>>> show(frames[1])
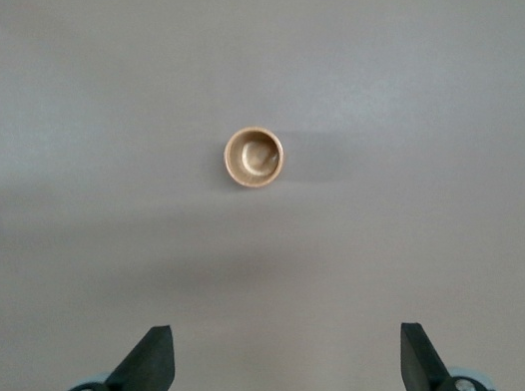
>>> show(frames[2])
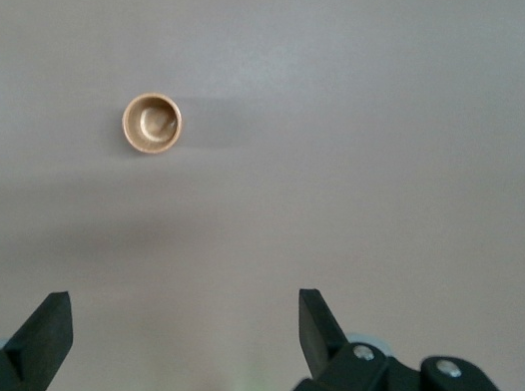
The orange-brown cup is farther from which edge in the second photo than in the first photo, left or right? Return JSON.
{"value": "right"}
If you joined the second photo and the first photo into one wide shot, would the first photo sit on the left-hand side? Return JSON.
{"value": "yes"}
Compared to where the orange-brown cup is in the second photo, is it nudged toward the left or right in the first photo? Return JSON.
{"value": "right"}
